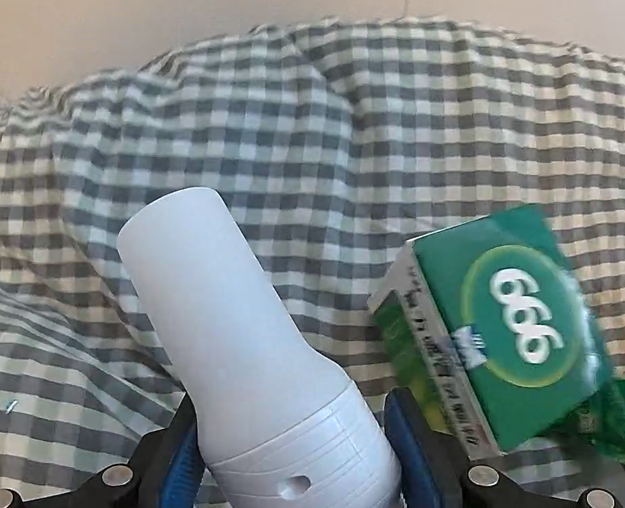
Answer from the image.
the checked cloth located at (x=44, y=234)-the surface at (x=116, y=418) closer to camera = the surface at (x=116, y=418)
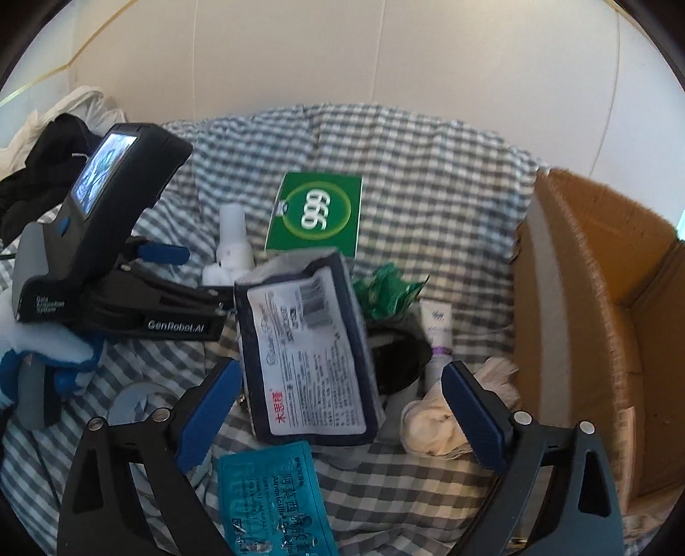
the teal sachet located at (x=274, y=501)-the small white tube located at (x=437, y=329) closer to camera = the teal sachet
